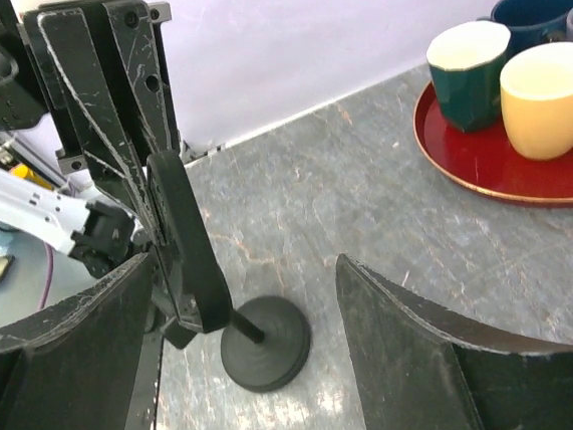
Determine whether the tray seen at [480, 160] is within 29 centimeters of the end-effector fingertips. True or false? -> false
